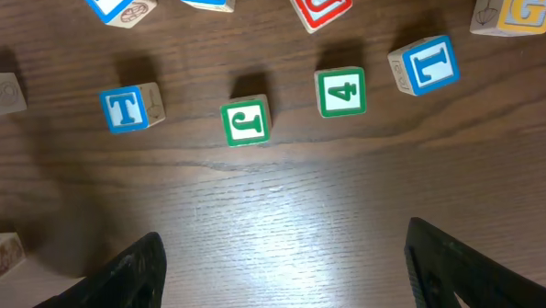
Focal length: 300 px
The vertical component of the block at x=516, y=0's offset from the gripper axis, in the wrist image, is 74 mm up.
From the end effector fingertips to the cube at x=422, y=62 it is 156 mm.
The block at x=516, y=0 lies ahead of the gripper tips, along the gripper axis, by 124 mm.
